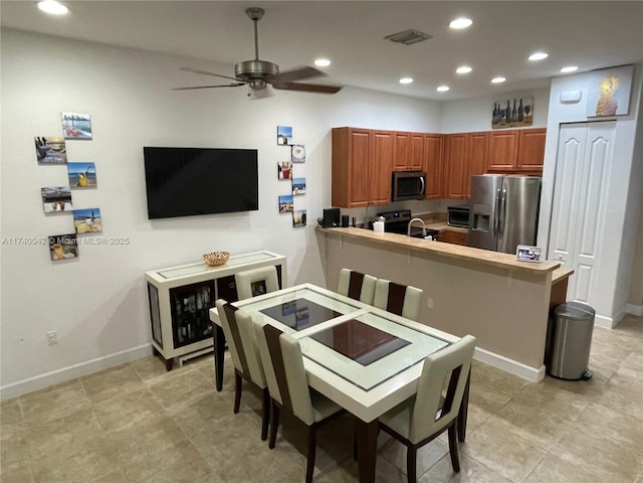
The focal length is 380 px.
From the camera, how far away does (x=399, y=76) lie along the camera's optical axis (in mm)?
4355

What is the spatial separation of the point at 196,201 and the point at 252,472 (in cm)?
251

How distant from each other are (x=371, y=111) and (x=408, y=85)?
673 millimetres

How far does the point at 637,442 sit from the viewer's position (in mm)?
2611

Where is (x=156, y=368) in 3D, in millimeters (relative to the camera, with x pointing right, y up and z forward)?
(-1561, -1201, 3613)

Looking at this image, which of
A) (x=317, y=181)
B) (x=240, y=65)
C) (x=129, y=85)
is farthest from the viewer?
(x=317, y=181)

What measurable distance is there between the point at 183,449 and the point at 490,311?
2.79 meters

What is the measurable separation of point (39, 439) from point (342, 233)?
3430mm

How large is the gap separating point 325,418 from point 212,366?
1.79 metres

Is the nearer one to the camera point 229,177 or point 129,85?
point 129,85

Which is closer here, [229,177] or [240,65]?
[240,65]

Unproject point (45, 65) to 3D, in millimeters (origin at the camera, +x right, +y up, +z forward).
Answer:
(-2156, 1371, 2990)

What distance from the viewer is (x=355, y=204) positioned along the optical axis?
4.97m

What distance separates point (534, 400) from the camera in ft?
10.1

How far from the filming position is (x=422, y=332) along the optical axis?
2.55 metres

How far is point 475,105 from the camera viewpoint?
5809mm

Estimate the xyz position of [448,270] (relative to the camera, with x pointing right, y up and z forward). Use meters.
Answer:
(1.27, -0.29, 3.81)

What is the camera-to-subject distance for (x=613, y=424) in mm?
2793

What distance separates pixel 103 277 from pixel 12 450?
1.42 metres

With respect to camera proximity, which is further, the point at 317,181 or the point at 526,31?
the point at 317,181

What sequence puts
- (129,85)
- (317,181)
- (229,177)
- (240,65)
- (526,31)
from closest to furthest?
(240,65)
(526,31)
(129,85)
(229,177)
(317,181)

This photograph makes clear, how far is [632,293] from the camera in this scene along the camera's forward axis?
15.7ft

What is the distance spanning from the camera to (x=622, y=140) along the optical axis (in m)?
4.06
